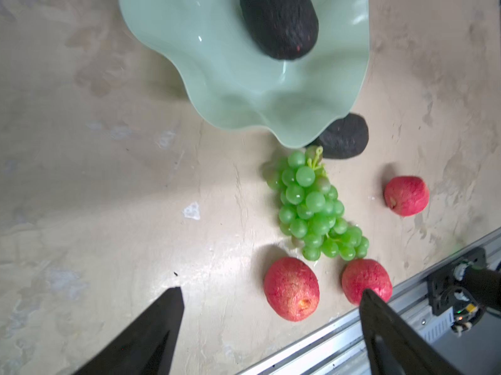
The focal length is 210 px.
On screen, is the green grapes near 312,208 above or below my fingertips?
Above.
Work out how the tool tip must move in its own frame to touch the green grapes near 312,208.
4.2 centimeters to the right, 2.3 centimeters down, 10.6 centimeters forward.
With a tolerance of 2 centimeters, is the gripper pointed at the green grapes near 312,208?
No.
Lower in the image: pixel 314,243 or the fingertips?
The fingertips.
